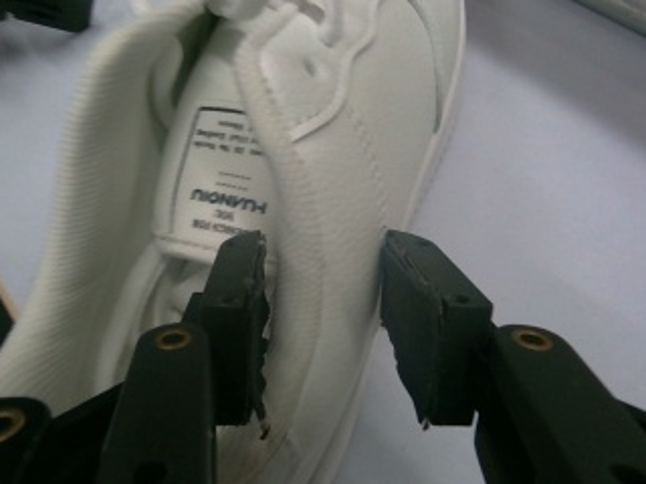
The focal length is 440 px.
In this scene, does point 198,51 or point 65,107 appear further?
point 65,107

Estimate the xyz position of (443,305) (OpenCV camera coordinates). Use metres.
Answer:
(0.019, 0.010, 0.073)

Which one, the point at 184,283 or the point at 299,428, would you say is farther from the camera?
the point at 184,283

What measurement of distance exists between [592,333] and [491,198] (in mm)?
60

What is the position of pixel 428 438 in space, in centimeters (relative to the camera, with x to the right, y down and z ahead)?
(3.6, 6.8, 15.5)

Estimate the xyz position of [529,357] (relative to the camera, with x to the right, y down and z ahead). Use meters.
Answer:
(0.030, 0.017, 0.067)

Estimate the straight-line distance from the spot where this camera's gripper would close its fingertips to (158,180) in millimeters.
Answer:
60

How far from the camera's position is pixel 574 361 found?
0.218 feet

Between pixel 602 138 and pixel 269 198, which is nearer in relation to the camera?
pixel 269 198

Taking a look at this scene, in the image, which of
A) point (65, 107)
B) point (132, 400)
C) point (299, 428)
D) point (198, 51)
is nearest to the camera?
point (132, 400)

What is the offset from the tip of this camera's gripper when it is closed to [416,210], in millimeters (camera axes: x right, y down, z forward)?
(39, -19, 72)

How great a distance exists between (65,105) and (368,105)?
0.205m

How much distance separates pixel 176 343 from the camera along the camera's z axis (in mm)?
67

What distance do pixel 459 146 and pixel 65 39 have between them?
0.764 ft

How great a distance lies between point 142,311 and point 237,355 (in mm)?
67

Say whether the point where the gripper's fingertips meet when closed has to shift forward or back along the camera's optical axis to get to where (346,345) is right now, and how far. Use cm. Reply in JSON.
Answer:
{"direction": "back", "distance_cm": 2.0}

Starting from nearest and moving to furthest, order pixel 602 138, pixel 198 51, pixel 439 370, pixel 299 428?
1. pixel 439 370
2. pixel 299 428
3. pixel 198 51
4. pixel 602 138

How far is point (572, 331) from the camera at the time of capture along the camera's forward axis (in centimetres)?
16.2

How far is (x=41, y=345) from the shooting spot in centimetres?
8.9

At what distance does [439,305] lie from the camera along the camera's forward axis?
0.240 feet

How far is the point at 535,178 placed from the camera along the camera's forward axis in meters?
0.183

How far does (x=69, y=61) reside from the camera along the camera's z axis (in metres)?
0.242

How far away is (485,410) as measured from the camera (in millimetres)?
72

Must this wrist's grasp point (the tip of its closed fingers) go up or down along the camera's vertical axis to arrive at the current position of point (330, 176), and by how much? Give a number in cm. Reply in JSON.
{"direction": "up", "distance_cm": 1.9}

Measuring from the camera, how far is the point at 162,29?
10.9cm

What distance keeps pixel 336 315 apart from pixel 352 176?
0.030m

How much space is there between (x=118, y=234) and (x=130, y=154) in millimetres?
26
